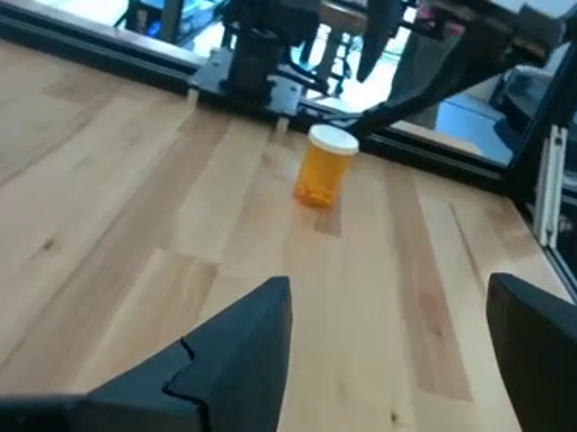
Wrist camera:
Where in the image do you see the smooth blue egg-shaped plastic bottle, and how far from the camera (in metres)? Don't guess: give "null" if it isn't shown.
null
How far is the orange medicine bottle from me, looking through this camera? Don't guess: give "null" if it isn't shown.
Approximately 0.449 metres.
